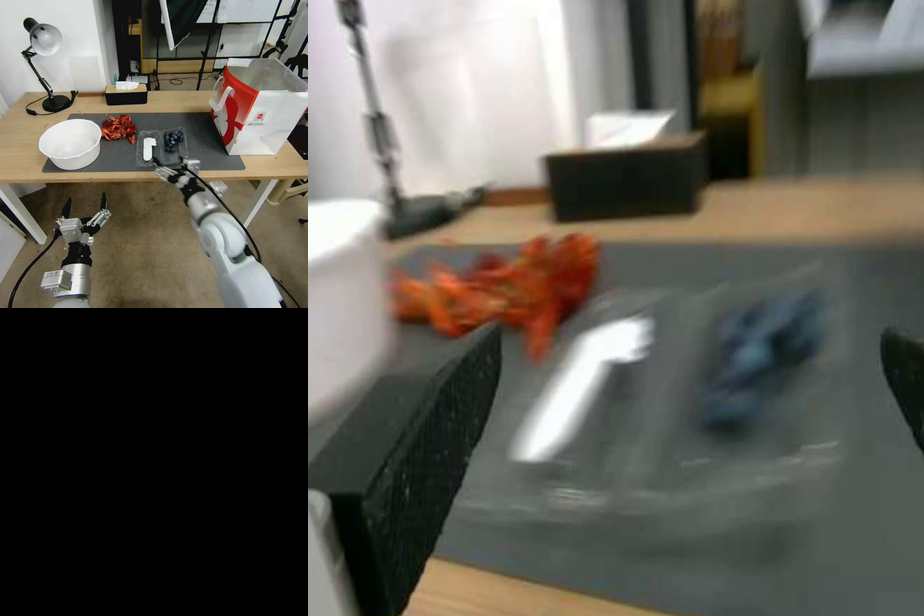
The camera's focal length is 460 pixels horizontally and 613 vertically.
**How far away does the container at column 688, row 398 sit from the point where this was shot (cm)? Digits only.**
31

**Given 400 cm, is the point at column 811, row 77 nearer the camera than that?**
yes

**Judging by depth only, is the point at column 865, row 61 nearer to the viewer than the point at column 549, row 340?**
no

